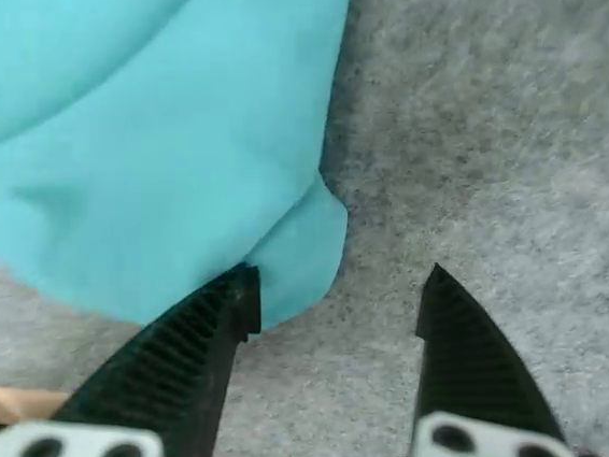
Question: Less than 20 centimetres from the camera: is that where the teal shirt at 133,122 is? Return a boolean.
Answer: true

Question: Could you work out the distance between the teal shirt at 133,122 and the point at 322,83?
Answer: That's roughly 5.1 centimetres.

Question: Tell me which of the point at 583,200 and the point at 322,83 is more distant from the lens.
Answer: The point at 583,200 is the more distant one.

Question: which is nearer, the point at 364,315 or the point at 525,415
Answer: The point at 525,415 is nearer the lens.

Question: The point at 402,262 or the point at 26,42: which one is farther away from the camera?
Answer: It's the point at 402,262.

